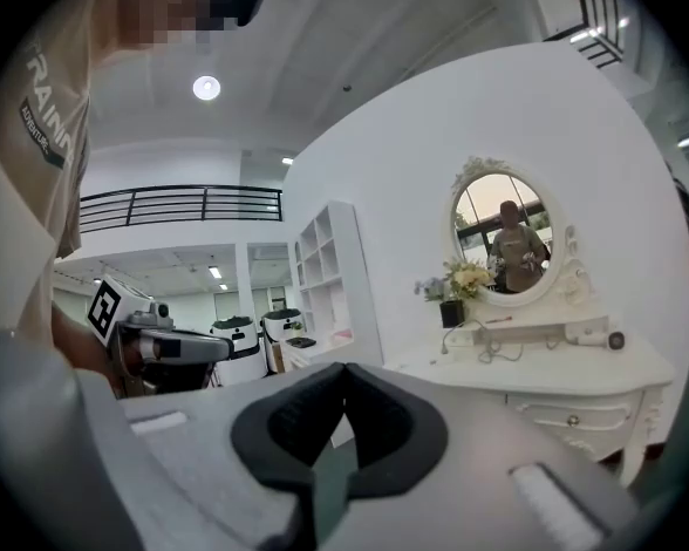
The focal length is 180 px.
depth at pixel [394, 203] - 1.27 m.
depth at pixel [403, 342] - 1.31 m.
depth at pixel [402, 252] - 1.25 m.
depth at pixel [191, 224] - 2.70 m.
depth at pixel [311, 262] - 2.07 m.
